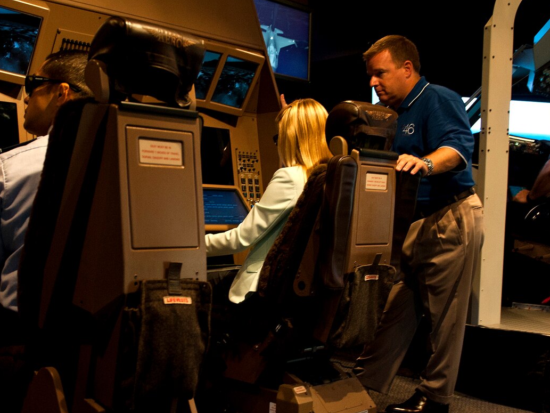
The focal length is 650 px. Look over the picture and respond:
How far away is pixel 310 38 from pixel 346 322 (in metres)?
3.83

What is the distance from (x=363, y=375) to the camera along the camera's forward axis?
3360 millimetres

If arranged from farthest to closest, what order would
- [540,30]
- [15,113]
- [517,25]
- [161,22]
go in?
1. [517,25]
2. [540,30]
3. [161,22]
4. [15,113]

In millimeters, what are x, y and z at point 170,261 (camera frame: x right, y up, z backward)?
(-267, -139, -1623)

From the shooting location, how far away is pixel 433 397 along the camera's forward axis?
329 centimetres

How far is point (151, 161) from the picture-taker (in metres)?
1.62

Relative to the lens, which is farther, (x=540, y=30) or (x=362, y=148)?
(x=540, y=30)

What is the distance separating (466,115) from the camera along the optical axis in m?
3.21

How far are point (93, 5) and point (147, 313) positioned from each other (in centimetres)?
250

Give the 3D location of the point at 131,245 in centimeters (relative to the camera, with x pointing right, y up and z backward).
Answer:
(-35, -9, -154)

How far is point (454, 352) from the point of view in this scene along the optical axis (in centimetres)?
326

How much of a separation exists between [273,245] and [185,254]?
96cm

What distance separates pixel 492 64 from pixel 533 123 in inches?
121

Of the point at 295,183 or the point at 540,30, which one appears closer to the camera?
the point at 295,183

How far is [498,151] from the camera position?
3800 mm

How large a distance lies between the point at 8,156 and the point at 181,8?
232 centimetres

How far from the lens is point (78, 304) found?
1634 millimetres

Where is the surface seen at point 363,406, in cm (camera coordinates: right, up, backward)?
(39, -88, -286)

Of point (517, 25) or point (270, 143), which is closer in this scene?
point (270, 143)

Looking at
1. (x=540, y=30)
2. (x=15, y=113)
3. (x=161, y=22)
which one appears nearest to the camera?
(x=15, y=113)

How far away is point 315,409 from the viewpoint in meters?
2.65

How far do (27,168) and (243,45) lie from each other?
2618 millimetres

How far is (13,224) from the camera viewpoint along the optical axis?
1865 millimetres
